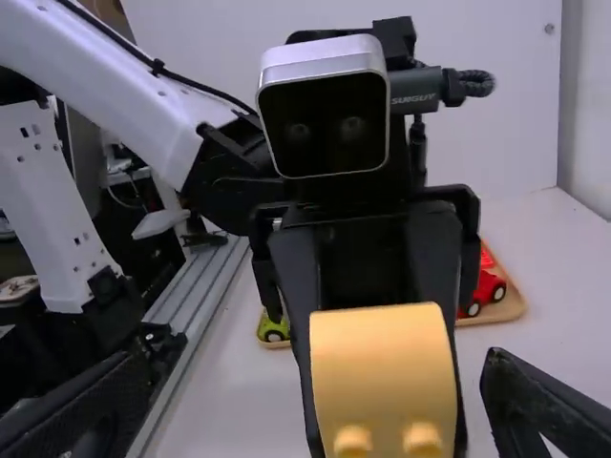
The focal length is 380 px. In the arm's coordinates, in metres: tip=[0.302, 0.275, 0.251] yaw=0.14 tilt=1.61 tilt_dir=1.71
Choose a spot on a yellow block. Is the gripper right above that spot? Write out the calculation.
Yellow block: pixel (383, 367)
Where the gripper would land: (309, 370)
Error right in the image: about 0.018 m
Error up in the image: about -0.011 m
Image right, in the arm's axes = (cos(yaw), sin(yaw)) = (cos(0.14), sin(0.14)) = (0.990, 0.140)
Image up, in the arm's axes = (-sin(yaw), cos(yaw)) = (-0.140, 0.990)
Move = error right * image right + error up * image up = 0.018 * (0.990, 0.140) + (-0.011) * (-0.140, 0.990) = (0.019, -0.008) m
New position = tip + move = (0.302, 0.275) + (0.019, -0.008) = (0.321, 0.267) m
Distance to move = sqrt(0.019^2 + (-0.008)^2) = 0.021 m
Lined up (within 0.02 m)? 0.021 >= 0.02, so no
